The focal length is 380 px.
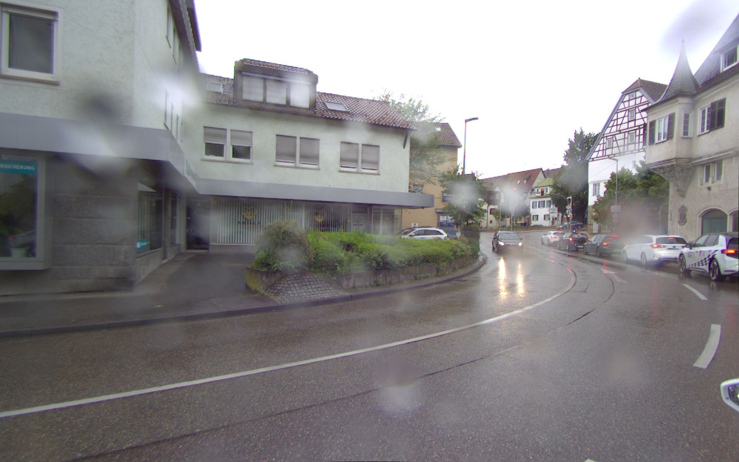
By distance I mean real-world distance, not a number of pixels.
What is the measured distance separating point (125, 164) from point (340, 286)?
5.73m

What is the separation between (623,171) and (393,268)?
134ft

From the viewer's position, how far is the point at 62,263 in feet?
27.2

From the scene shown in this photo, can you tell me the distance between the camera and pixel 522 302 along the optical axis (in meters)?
8.38

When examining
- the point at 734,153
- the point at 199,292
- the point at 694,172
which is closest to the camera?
the point at 199,292

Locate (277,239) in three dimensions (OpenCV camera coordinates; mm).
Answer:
(-2355, 142, 9407)

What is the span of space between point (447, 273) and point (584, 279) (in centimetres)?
441

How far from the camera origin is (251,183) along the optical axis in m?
17.4

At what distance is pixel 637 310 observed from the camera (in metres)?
7.49

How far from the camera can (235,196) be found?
18325 mm

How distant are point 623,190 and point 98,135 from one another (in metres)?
46.9

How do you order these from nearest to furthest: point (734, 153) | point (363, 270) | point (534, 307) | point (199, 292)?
point (534, 307)
point (199, 292)
point (363, 270)
point (734, 153)

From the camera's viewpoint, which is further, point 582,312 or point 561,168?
point 561,168

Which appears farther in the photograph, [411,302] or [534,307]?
[411,302]

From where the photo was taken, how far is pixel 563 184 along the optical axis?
73.7m

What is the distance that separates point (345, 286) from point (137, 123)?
656 cm

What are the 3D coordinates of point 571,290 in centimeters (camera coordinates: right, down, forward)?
(533, 144, 1011)

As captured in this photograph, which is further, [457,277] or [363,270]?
[457,277]

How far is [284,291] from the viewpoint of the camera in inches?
351

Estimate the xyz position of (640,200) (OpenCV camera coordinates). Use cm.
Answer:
(2387, -289, 3375)

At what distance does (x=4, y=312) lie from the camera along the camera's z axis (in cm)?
665

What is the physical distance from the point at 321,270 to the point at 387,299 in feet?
7.98

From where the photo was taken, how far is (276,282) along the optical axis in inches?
361
